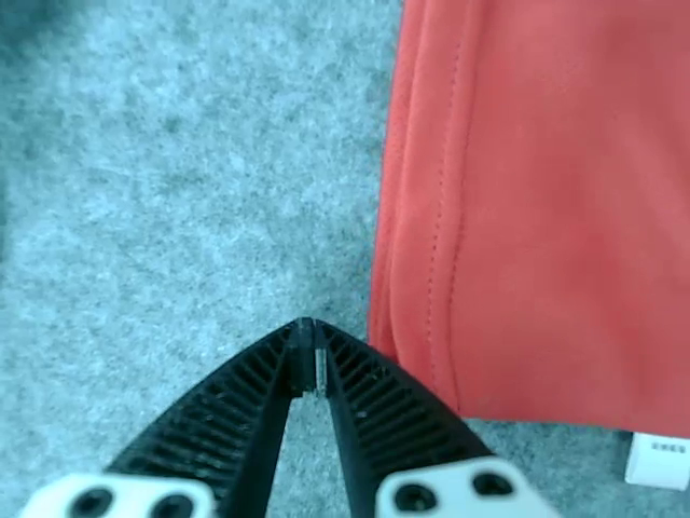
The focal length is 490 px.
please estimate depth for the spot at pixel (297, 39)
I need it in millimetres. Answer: 120
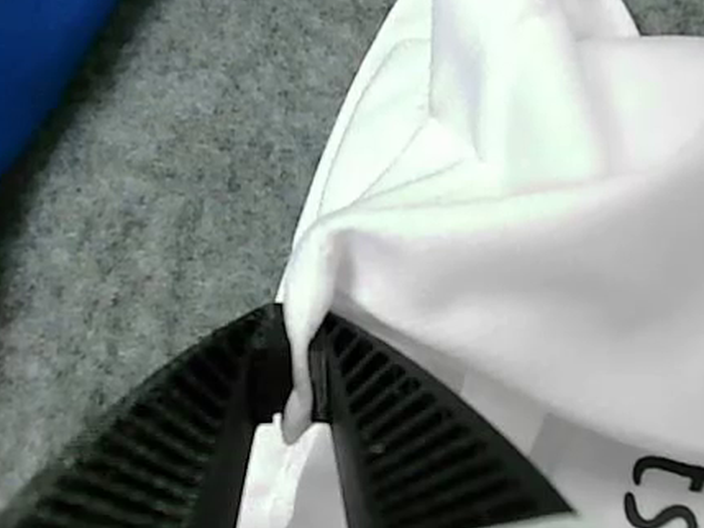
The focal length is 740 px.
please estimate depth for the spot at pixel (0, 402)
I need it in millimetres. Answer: 158
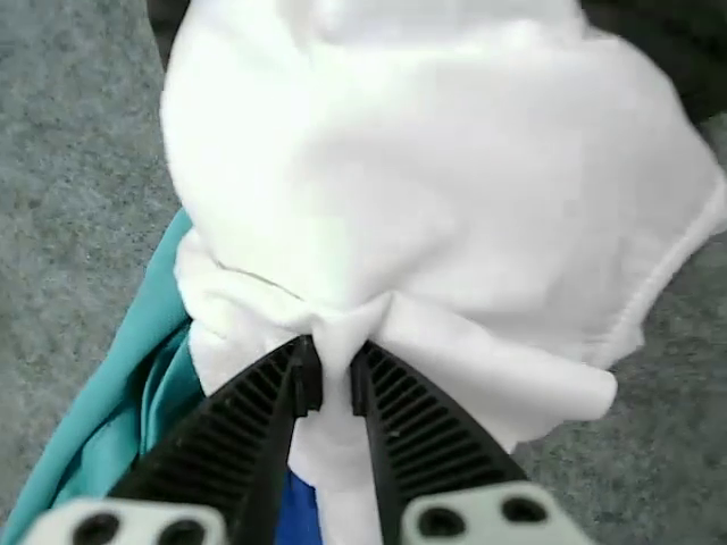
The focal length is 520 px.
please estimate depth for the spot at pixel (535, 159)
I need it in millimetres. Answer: 156
